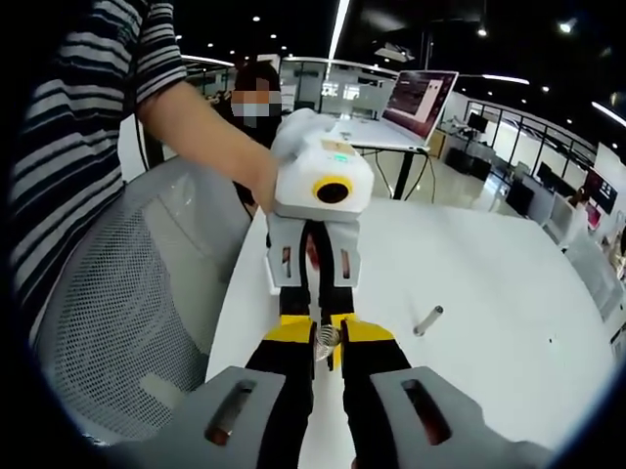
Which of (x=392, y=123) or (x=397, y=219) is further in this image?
(x=392, y=123)

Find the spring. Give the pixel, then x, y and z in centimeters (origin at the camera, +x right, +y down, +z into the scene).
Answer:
(327,336), at (0.4, 6.4, 11.5)

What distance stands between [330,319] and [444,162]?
5275mm

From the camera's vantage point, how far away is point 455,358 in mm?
193

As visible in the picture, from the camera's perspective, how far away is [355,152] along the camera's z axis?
0.454ft

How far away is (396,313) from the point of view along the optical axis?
0.846ft

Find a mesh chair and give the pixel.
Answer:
(128, 322)

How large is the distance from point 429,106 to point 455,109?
5.903m

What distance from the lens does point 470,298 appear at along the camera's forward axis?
276 mm

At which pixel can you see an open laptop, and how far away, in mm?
(420, 102), 475 mm

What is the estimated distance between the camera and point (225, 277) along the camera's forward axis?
29.9 centimetres

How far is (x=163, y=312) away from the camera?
180mm

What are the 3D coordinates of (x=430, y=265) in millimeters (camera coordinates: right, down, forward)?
(203, 62, 340)

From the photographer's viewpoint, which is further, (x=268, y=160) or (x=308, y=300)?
(x=268, y=160)

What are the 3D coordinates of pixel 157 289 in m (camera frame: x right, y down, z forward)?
(-0.195, 0.070, 0.185)

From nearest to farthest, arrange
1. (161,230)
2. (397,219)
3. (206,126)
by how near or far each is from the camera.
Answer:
1. (206,126)
2. (161,230)
3. (397,219)

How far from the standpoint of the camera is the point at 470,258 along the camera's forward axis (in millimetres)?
362

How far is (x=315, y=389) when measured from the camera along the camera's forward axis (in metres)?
0.171

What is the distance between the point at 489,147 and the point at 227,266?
19.572 feet

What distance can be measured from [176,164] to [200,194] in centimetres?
6.8
